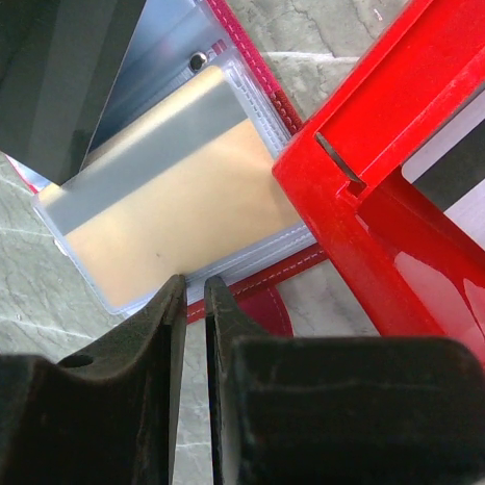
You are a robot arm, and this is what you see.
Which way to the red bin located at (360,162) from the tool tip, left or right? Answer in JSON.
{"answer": "right"}
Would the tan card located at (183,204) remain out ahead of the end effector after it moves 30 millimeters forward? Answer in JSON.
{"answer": false}
